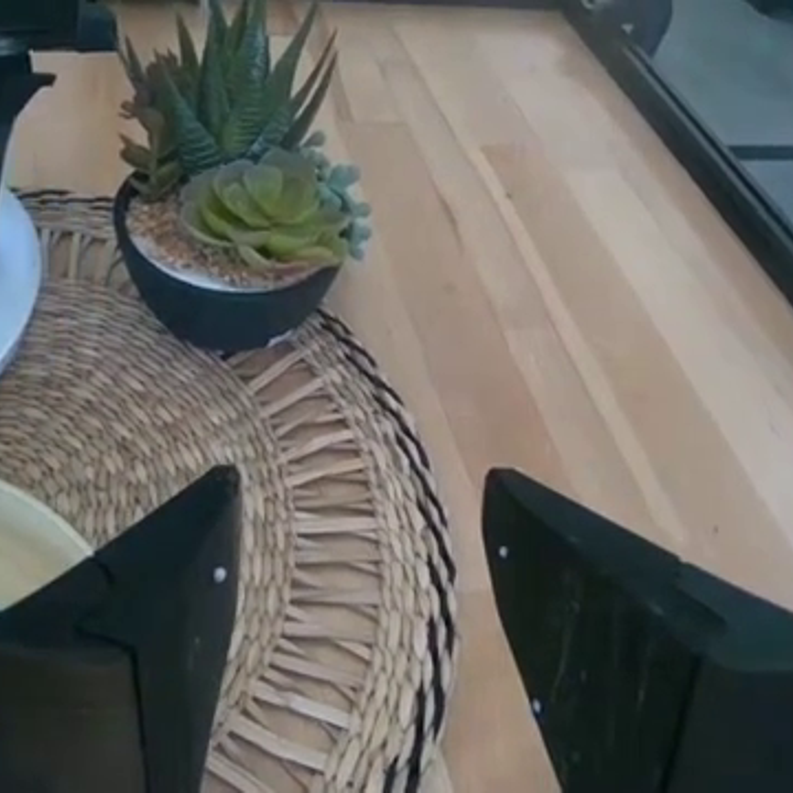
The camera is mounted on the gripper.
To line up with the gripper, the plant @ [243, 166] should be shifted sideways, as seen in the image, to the right.
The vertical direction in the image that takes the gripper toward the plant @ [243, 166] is up.
